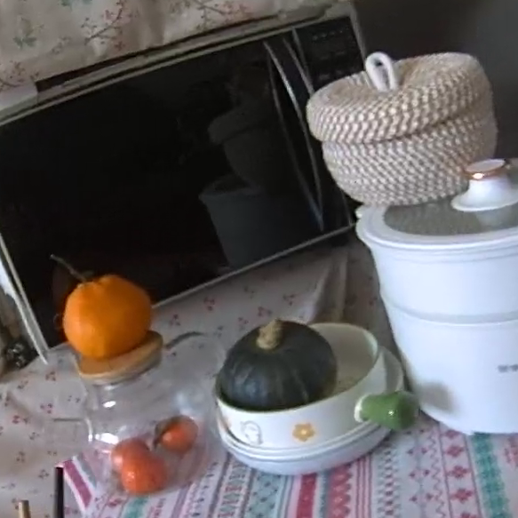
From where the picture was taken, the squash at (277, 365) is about 55.1 cm away.
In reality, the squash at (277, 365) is 10.0 cm wide.
